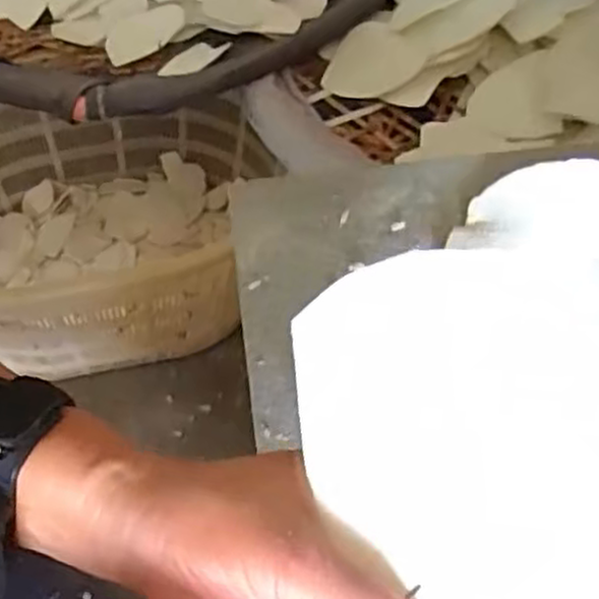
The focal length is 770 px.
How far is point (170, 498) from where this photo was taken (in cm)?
26.4

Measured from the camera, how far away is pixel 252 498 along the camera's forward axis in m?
0.27

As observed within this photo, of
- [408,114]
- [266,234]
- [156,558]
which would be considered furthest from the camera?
[408,114]

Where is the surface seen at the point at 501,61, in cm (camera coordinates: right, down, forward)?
(24.1, -29.7, 100.5)

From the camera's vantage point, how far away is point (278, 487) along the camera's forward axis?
27.6 cm

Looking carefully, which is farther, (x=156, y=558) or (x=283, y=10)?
(x=283, y=10)

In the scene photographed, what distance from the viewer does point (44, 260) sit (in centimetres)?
116.4

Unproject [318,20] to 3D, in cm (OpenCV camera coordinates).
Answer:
(1.9, -38.5, 107.3)

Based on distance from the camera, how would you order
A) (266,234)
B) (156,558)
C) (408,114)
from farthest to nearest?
(408,114) > (266,234) > (156,558)

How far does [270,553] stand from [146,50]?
0.94 meters

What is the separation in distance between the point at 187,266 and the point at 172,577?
0.64 metres

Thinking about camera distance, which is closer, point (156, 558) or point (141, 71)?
point (156, 558)

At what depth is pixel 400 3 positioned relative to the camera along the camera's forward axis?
1.10 m

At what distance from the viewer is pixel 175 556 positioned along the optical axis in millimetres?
260

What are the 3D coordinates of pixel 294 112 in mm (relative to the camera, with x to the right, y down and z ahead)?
(-13, -245, 1011)

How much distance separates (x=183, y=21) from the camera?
107.9 cm

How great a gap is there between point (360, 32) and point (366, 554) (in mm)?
921

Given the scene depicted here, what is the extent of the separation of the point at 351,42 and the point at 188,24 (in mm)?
229

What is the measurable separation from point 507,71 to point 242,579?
0.86m

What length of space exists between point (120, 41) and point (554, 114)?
583 millimetres

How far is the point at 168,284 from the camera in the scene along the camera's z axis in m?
0.95

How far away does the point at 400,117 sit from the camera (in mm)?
1004
